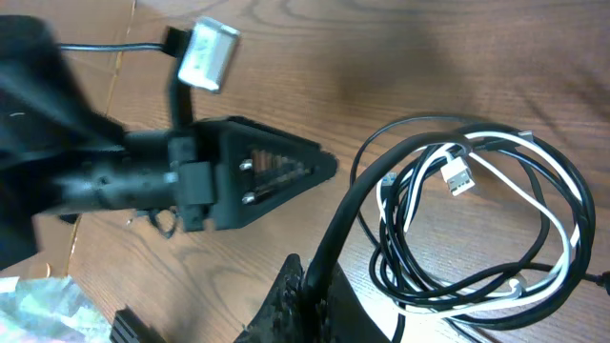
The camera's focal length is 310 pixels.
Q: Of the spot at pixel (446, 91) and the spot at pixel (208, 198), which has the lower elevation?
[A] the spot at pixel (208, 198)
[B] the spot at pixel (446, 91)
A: [B]
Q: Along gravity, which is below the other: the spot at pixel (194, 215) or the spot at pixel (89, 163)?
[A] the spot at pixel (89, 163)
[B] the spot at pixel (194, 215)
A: [B]
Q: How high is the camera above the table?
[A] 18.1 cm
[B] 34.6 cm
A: [B]
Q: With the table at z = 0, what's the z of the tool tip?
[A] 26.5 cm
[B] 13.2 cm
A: [A]
